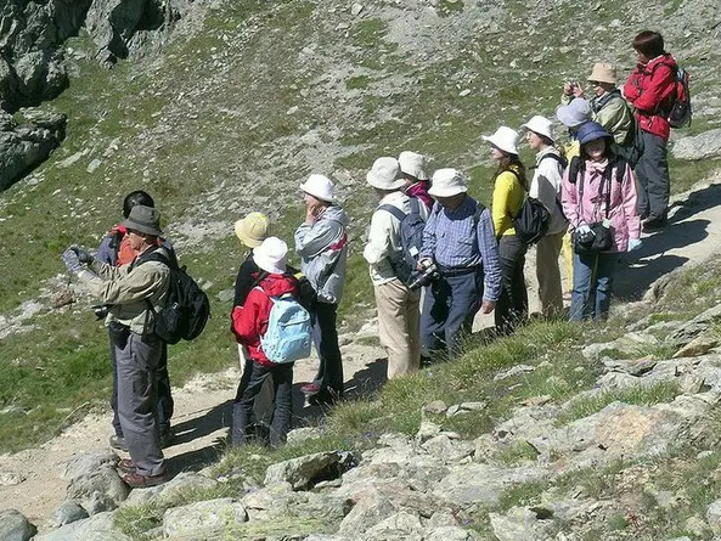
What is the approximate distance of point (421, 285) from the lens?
425 inches

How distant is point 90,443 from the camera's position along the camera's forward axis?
41.6ft

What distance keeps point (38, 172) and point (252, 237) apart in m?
24.3

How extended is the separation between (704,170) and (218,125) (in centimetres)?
1777

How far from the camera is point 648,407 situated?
7236 millimetres

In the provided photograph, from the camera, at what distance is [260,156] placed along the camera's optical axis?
28959mm

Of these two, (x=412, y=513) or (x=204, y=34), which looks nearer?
(x=412, y=513)

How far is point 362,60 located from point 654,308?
22.8 meters

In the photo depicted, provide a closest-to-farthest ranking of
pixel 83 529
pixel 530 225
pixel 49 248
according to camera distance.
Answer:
1. pixel 83 529
2. pixel 530 225
3. pixel 49 248

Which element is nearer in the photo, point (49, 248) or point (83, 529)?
point (83, 529)

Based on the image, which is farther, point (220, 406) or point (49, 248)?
point (49, 248)

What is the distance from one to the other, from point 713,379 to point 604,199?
12.0 feet

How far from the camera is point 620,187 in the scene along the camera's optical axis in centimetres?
1085

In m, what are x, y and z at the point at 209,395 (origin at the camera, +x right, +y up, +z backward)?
(-2.10, -1.75, -13.81)

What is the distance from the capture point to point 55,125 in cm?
3424

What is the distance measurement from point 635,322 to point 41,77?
3044cm

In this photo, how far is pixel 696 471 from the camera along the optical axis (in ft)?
19.5

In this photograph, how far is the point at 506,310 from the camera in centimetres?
1170

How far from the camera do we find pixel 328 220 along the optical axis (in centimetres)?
1102

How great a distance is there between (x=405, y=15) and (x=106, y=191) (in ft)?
40.5

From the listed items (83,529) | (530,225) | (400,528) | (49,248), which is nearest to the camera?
(400,528)

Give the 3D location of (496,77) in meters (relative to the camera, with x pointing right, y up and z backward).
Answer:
(4.18, 5.93, -30.28)

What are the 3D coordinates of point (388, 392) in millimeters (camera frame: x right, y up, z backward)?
(300, -1305, -10621)
